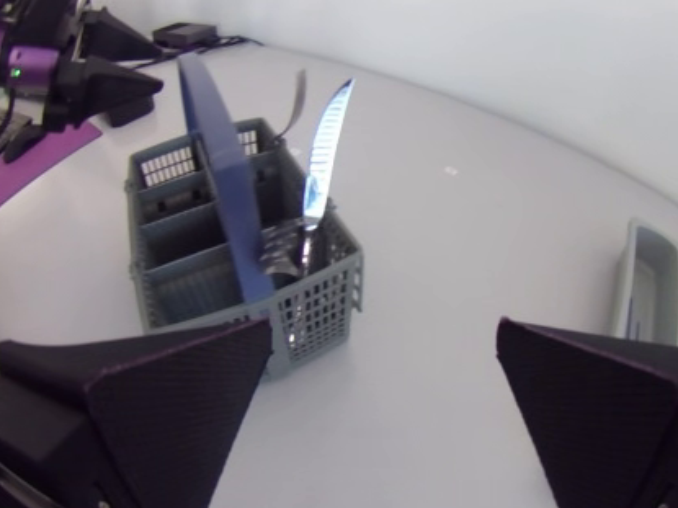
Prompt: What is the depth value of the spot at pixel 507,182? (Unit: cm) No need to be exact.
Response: The spot at pixel 507,182 sits about 51 cm away.

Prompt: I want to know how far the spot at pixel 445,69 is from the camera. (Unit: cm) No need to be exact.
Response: Depth: 69 cm.

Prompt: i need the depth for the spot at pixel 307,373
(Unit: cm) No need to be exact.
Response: Looks like 31 cm.

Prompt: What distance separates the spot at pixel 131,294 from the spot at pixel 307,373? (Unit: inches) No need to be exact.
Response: roughly 8 in

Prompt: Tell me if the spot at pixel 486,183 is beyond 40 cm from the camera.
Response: Yes.

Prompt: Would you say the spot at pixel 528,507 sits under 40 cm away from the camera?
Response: Yes.

